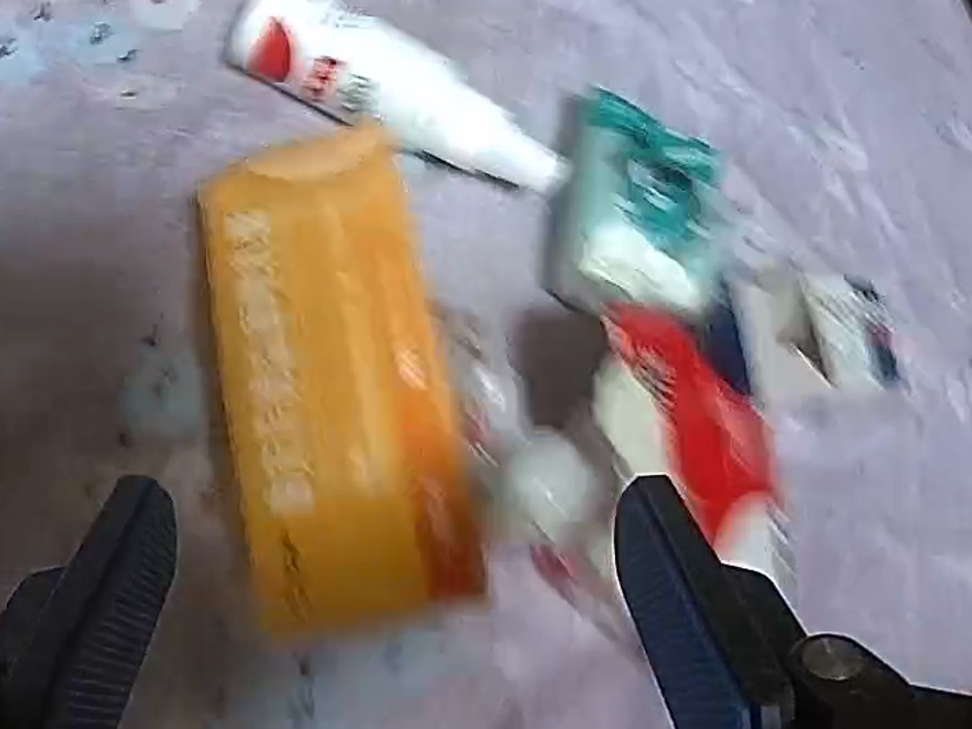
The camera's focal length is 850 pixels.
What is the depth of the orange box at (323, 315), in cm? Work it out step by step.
Real span ≈ 10.4 cm
Edge pixels: (294, 144), (376, 622)
Span in pixels = √((376 - 294)² + (622 - 144)²) = 485 px
Distance = focal length · real span / span in pixels = 850 · 10.4 / 485 = 18.2 cm
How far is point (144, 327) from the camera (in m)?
0.20
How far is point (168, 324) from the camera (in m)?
0.20
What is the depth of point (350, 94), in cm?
22.5
